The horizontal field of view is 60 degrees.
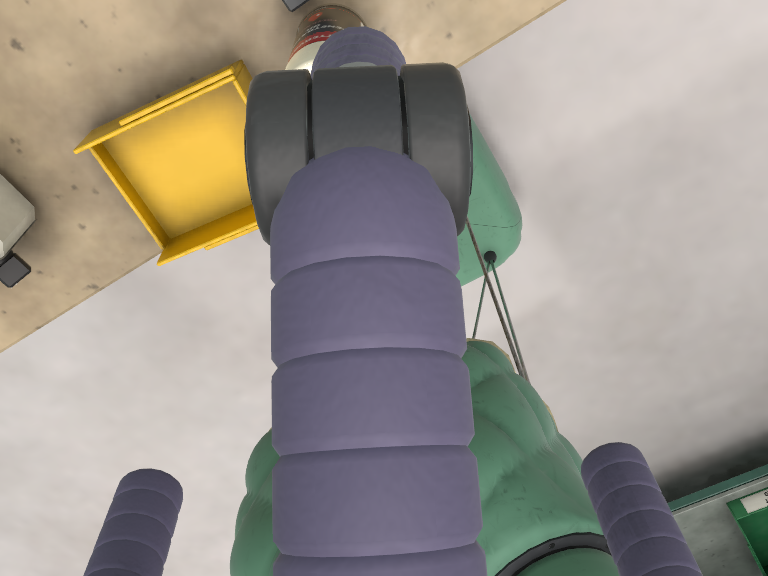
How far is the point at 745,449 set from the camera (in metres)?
2.137

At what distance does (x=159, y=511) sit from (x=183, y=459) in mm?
2079

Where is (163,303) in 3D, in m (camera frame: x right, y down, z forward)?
(-0.576, 0.040, 1.752)

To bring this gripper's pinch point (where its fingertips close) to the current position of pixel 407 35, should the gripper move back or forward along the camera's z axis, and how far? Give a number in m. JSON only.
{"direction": "forward", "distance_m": 0.454}

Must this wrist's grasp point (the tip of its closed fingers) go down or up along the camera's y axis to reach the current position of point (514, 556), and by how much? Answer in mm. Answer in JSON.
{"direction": "down", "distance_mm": 202}

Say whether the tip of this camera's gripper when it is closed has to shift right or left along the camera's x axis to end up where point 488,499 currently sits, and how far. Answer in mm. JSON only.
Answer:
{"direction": "right", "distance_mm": 89}

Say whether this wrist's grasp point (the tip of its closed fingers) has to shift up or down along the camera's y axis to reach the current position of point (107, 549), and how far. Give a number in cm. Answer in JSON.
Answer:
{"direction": "down", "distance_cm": 3.3}

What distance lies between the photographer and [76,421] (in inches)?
77.59

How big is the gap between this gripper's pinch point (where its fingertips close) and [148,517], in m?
0.054

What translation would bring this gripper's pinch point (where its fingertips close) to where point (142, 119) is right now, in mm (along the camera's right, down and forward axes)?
(-203, -159, 436)

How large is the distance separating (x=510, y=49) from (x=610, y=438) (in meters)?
1.256

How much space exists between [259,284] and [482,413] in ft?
3.880

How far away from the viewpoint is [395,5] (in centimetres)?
57.2

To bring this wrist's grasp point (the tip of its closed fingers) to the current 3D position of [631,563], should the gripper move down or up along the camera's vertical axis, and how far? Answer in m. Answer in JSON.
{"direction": "down", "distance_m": 0.034}

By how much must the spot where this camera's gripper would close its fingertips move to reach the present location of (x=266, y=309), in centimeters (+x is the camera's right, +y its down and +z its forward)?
(-30.9, 4.1, 164.2)

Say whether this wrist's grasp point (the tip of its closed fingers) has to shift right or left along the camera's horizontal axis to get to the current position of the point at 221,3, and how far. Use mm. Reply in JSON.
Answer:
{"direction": "left", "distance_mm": 136}

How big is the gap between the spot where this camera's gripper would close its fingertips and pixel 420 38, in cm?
51.4

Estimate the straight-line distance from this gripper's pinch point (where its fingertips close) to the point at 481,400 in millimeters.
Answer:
524

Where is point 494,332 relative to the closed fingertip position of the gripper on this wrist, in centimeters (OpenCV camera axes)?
(30.5, 10.6, 171.1)

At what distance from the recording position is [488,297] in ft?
5.833
